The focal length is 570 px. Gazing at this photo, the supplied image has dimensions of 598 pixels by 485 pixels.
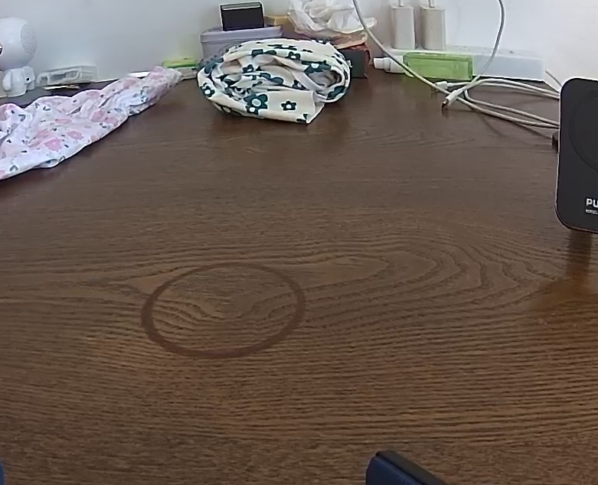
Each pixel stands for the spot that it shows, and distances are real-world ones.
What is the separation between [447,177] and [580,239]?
0.375 feet

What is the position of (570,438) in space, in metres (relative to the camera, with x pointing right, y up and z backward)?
(0.106, -0.069, -0.190)

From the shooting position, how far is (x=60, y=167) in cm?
46.6

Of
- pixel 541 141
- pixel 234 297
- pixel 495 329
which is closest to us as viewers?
pixel 495 329

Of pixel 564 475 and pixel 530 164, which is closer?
pixel 564 475

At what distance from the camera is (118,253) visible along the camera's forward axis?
32.0 centimetres

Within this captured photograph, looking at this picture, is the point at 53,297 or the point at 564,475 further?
the point at 53,297

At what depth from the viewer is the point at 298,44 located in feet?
1.994

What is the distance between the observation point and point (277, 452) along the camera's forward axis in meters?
0.191

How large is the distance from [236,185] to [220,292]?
136mm

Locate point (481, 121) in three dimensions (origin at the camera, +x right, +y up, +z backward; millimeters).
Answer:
(179, 119, -528)

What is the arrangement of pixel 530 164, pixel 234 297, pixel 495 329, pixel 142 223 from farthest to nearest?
pixel 530 164, pixel 142 223, pixel 234 297, pixel 495 329

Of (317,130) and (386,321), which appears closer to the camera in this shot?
(386,321)

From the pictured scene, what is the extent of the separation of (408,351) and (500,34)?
643mm

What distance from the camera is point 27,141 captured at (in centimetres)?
48.8

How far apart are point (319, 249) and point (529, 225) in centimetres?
13.7

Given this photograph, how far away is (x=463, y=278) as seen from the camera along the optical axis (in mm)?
288

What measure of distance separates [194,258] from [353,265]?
0.284 ft

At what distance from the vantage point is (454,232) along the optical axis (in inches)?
13.02

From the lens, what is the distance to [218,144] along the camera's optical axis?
0.483m

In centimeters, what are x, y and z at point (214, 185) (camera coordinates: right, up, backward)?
(-5.9, 4.1, -40.3)

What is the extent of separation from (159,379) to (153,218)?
0.157 m

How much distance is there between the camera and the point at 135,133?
531 mm
